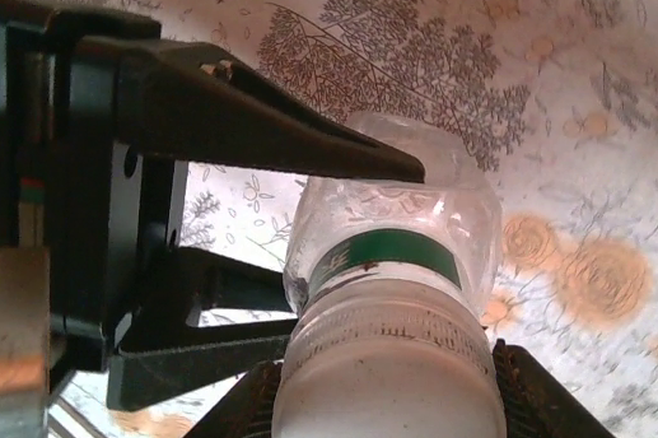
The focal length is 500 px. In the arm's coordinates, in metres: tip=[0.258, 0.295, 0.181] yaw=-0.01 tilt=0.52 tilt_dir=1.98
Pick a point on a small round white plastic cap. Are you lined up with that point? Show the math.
Small round white plastic cap: at (386, 405)
Spot straight below the gripper: (385, 378)
Offset right in the picture ≈ 0.005 m
Offset up in the picture ≈ 0.002 m
Picture right, in the arm's axes = (cos(yaw), sin(yaw)) = (cos(-0.01), sin(-0.01)) = (1.000, -0.010)
Picture up, in the arm's axes = (-sin(yaw), cos(yaw)) = (0.010, 1.000)
Move = offset right × picture right + offset up × picture up = 0.005 × (1.000, -0.010) + 0.002 × (0.010, 1.000) = (0.005, 0.002) m
Goal = tip + move = (0.258, 0.295) + (0.005, 0.002) = (0.263, 0.297) m
Length of the move = √(0.005² + 0.002²) = 0.005 m
Lined up (within 0.02 m)? 0.005 < 0.02, so yes
